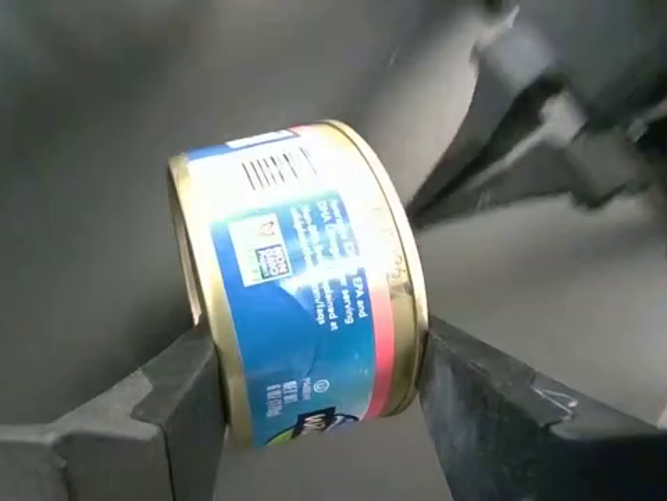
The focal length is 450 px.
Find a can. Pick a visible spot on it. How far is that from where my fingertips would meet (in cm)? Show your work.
Where the fingertips would meet: pixel (325, 334), depth ≈ 11.0 cm
Can: pixel (302, 265), depth ≈ 9.0 cm
Ahead = object depth - fingertip depth = 9.0 - 11.0 = -2.0 cm
Right of the fingertips ≈ -0.6 cm
Down from the fingertips ≈ -1.7 cm
Straight-line distance = sqrt(ahead^2 + right^2 + down^2) = sqrt((-2.0)^2 + (-0.6)^2 + (-1.7)^2) = 2.7 cm
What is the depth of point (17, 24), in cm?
23.2
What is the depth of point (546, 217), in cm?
30.0
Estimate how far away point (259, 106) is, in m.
0.259
